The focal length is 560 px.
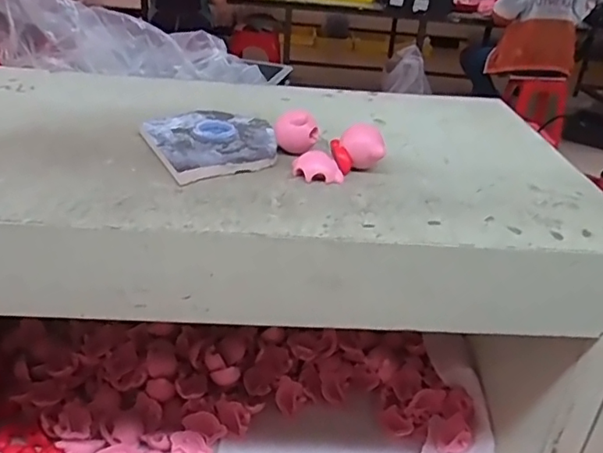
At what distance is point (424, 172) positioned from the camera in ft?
1.233

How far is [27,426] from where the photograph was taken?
19.41 inches

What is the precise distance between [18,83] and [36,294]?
0.876 ft

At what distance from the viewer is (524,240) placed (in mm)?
313

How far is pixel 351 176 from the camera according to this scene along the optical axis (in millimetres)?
363

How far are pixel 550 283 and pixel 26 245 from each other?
0.286 m

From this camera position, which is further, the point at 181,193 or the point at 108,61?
the point at 108,61

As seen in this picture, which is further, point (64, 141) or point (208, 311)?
point (64, 141)

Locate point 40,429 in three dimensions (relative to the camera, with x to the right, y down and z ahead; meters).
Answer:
(-0.225, 0.175, 0.488)

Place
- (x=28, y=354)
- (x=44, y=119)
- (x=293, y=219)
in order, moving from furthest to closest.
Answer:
(x=28, y=354) > (x=44, y=119) > (x=293, y=219)

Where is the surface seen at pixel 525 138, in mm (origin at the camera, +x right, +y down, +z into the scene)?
(184, -72, 459)

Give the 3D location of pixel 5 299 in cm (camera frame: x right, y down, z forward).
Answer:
(-15.9, 3.9, 30.4)

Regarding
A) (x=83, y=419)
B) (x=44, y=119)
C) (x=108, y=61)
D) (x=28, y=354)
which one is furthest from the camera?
(x=108, y=61)

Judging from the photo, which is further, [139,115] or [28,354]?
[28,354]

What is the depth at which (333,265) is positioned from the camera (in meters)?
0.306

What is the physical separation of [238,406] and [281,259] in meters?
0.266

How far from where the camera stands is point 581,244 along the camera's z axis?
0.313m

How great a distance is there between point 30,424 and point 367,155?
0.379 meters

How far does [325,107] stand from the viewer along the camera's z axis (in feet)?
1.642

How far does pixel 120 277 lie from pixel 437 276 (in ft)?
0.573

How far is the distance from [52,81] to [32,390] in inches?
11.06

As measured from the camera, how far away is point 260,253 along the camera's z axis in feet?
0.988

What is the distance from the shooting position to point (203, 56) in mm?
1011
